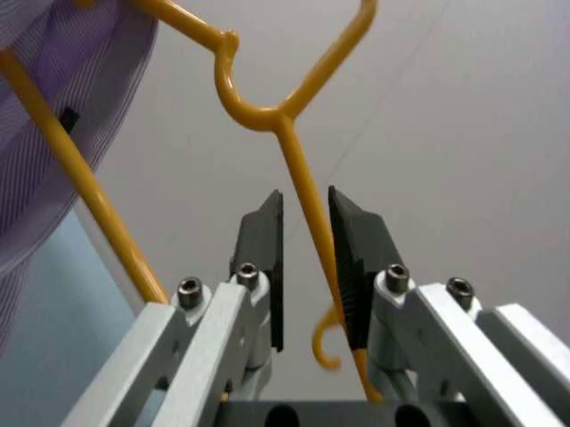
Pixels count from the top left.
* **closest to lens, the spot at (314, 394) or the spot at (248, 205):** The spot at (314, 394).
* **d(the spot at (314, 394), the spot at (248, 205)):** 33.2 cm.
